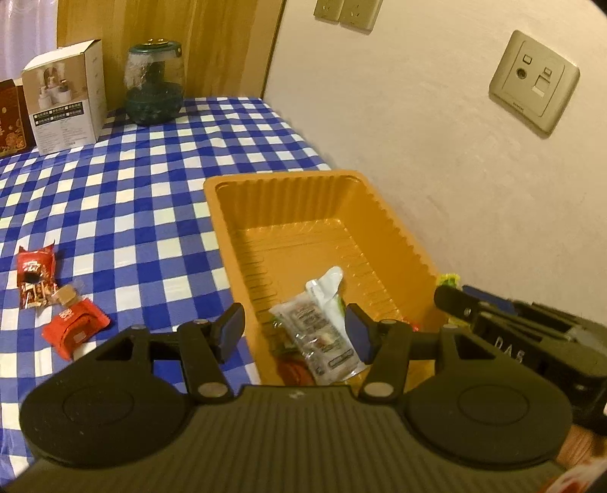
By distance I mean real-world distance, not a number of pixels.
The straight-line distance between the spot at x=157, y=58 and the spot at x=388, y=278 is 52.1 centimetres.
In this photo, of the spot at x=467, y=244 and the spot at x=246, y=303, the one closer to the camera is the spot at x=246, y=303.
The spot at x=388, y=278 is at a depth of 33.1 centimetres.
